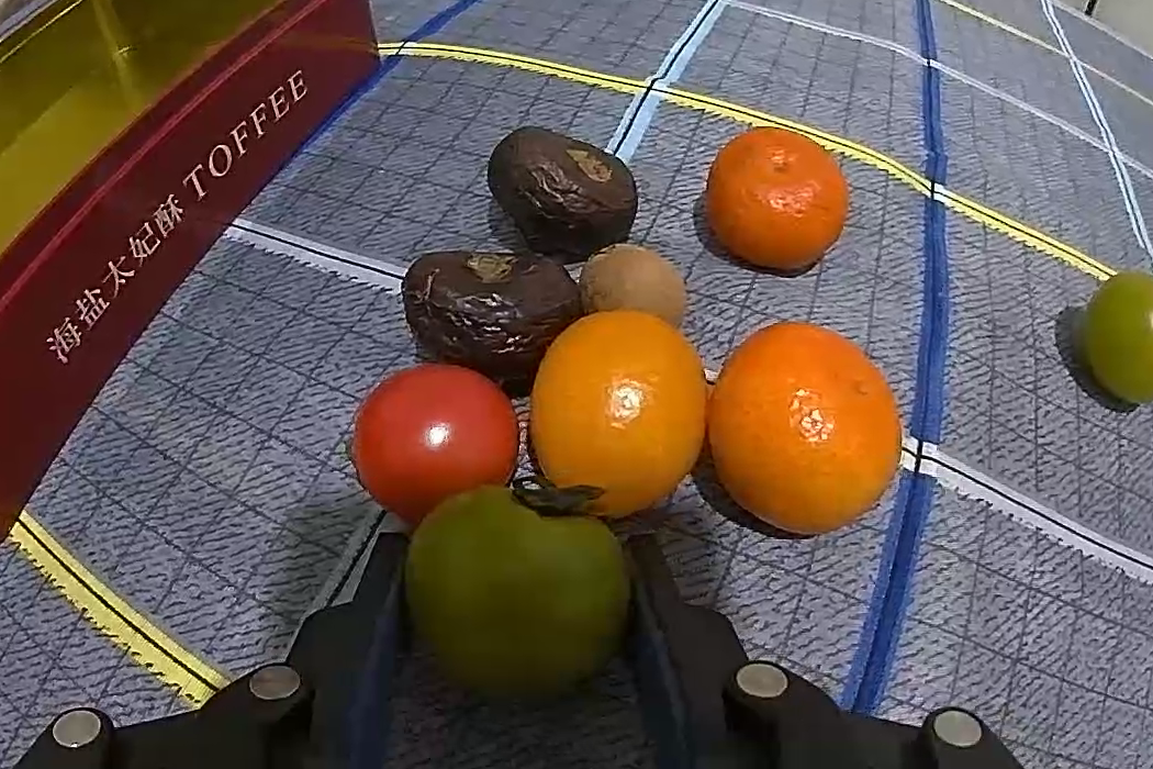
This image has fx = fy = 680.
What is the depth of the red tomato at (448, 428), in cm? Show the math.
Actual size ≈ 3.1 cm
Edge pixels: (357, 472), (508, 400)
Apparent size = √((508 − 357)² + (472 − 400)²) = 167 px
Depth = focal length × actual size / apparent size = 680 × 3.1 / 167 = 12.6 cm
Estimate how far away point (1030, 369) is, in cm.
14.5
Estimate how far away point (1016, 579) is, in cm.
11.4
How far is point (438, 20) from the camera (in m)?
0.263
